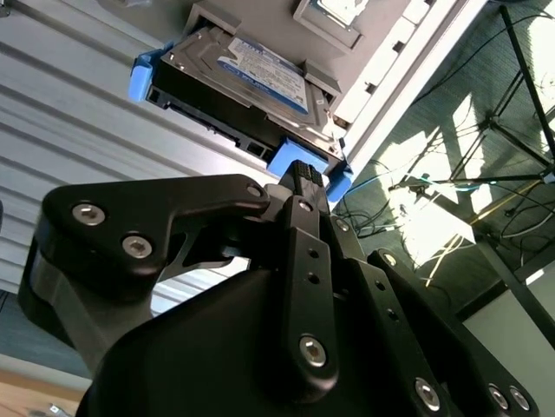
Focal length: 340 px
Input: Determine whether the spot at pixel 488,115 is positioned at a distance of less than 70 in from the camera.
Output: Yes.
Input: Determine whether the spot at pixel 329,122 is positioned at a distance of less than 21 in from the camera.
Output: Yes.
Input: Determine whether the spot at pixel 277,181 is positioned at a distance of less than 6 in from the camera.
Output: No.
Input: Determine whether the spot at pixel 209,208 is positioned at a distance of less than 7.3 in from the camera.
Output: Yes.
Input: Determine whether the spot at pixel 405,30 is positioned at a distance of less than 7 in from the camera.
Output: No.
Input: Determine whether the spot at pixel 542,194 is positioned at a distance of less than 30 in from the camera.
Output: No.
